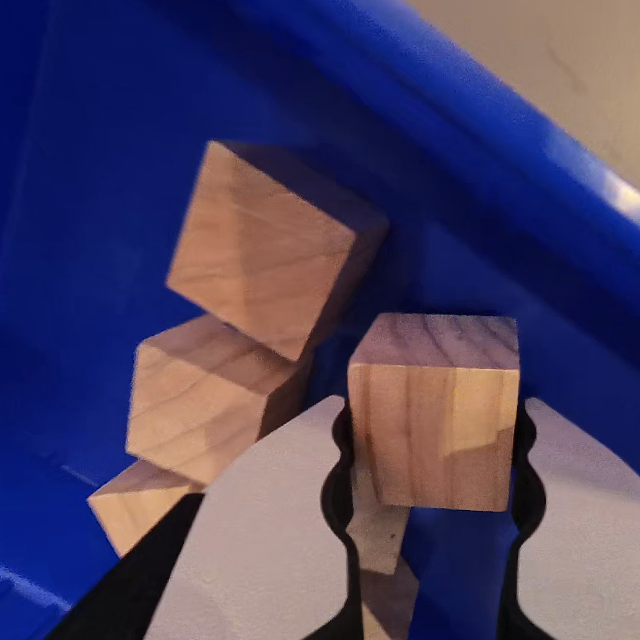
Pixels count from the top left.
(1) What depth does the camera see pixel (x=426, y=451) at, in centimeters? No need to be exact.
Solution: 12 cm
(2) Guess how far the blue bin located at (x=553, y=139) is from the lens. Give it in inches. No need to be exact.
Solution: 2 in
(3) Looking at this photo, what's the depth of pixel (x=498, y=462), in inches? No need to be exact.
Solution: 5 in
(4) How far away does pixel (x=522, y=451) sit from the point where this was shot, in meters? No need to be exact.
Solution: 0.11 m
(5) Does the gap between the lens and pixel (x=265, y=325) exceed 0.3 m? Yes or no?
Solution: No
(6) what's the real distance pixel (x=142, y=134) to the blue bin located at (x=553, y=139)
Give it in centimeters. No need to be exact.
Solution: 15 cm
